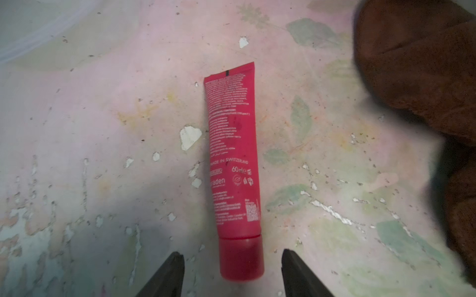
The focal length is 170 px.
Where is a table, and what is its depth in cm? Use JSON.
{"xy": [103, 129], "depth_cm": 14.1}
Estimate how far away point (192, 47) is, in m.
0.16
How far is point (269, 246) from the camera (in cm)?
11.9
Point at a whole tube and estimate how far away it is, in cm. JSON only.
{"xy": [234, 159], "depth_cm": 10.8}
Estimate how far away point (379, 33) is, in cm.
14.8
